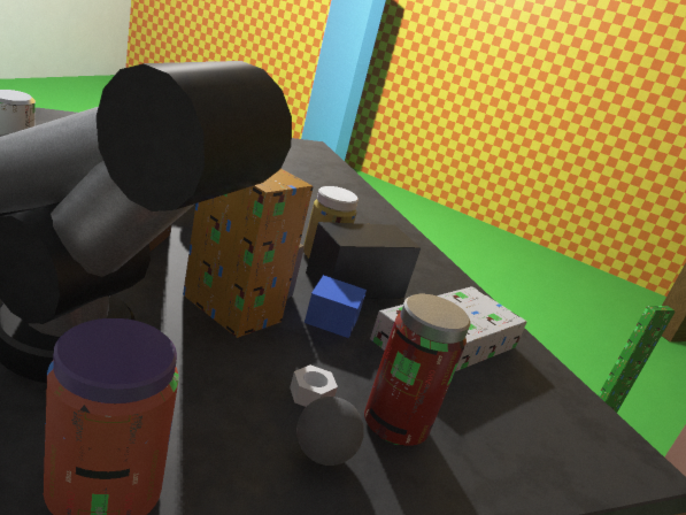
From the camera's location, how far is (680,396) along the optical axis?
251.0 centimetres

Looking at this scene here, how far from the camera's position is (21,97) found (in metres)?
0.775

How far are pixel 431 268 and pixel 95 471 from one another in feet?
2.122

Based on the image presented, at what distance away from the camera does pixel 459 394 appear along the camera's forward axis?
672mm

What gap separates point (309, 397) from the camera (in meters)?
0.585

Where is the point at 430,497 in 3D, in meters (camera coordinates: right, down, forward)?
(0.074, 0.202, 0.525)

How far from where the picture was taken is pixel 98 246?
18.90 inches

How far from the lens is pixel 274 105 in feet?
1.454

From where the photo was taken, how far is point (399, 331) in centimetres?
53.8

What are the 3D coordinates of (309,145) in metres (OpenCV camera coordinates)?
(-0.073, -0.244, 1.388)

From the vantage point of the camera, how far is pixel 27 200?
0.553 metres

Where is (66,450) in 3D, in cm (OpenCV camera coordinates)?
(-17.3, 12.0, 38.3)

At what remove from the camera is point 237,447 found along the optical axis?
20.48 inches

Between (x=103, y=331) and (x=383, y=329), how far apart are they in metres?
0.365
